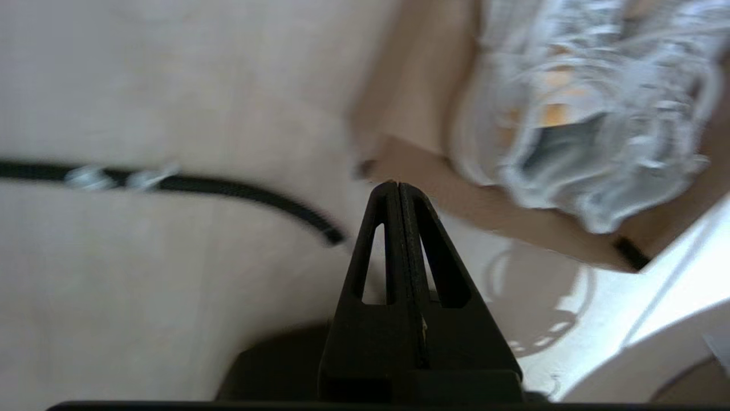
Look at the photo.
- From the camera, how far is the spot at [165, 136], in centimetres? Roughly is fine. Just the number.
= 37
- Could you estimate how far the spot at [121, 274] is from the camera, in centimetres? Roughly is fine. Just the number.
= 48
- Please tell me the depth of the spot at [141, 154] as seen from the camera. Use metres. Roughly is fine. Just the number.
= 0.38
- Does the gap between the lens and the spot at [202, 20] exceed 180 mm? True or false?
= True
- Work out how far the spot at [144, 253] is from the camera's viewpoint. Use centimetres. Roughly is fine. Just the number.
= 46
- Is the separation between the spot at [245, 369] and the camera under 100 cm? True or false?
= True
